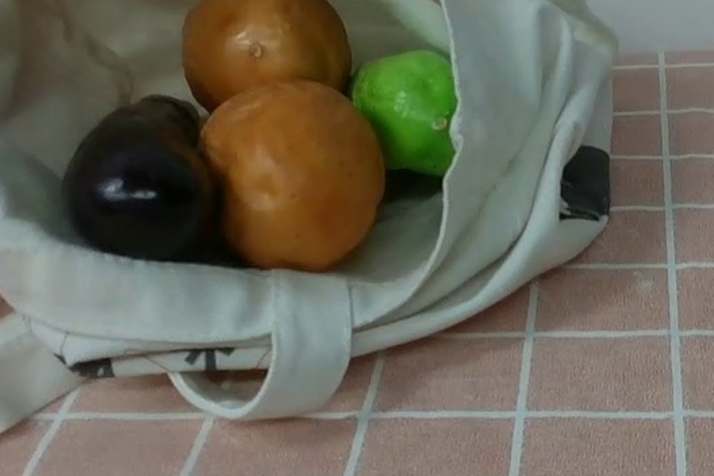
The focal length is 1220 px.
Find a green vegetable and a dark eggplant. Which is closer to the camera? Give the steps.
Green vegetable: pixel (411, 111), depth ~ 41.4 cm
Dark eggplant: pixel (138, 183), depth ~ 35.5 cm
Comparison: 35.5 < 41.4
Closer to the camera: dark eggplant
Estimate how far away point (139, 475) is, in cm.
34.2
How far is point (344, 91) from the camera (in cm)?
43.7
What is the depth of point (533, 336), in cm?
38.5
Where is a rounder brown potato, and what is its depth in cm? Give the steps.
Pixel: (265, 41)
Endpoints: (181, 52), (344, 27)
Size in the image = sqrt((344 - 181)**2 + (52 - 27)**2) = 165 px
Actual size ~ 5.8 cm
Depth = focal length * actual size / size in the image = 1220 * 5.8 / 165 = 42.9 cm
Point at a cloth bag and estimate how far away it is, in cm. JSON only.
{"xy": [33, 14], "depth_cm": 41.4}
